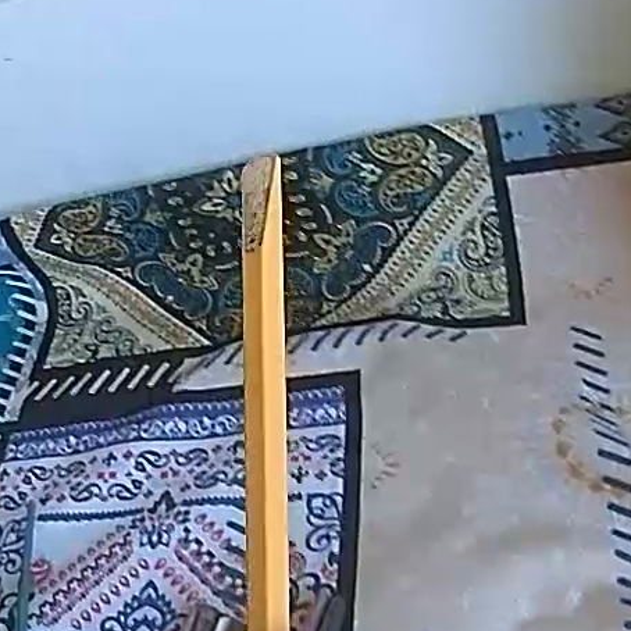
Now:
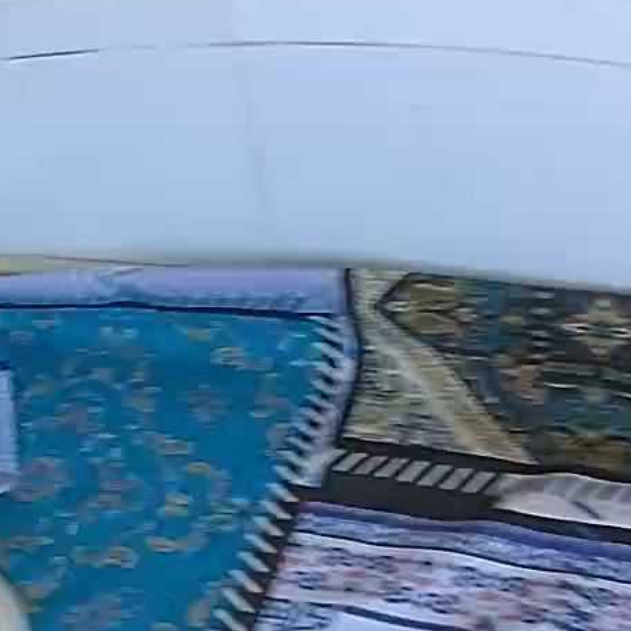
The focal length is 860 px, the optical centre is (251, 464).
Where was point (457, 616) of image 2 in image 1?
[140, 498]
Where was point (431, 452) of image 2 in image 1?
[116, 360]
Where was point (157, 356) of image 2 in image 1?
out of view
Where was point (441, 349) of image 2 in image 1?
[112, 265]
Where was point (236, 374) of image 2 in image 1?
out of view
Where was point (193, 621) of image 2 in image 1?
out of view
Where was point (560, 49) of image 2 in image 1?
out of view
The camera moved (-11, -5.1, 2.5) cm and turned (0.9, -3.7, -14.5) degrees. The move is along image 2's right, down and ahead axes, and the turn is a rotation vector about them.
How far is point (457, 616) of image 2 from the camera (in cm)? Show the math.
In image 1: (140, 498)
Lens distortion: too large to triangulate
Depth by eye ≈ 33.8 cm
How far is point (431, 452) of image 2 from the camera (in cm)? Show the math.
In image 1: (116, 360)
Lens distortion: small
Without the rotation = (116, 360) rotated by (-0.9, 3.7, 14.5) degrees = (200, 351)
Parallax in x = 200 - 431 = -231 px
Pixels from centre = 200 - 251 = -51 px
Depth = (focal length × move right - pixels from centre × move ahead) / parallax = (860 × (-11) - (-51) × 2.5) / (-231) = (-9460 - (-127.5)) / (-231) = -9332.5 / (-231) = 40.4 cm
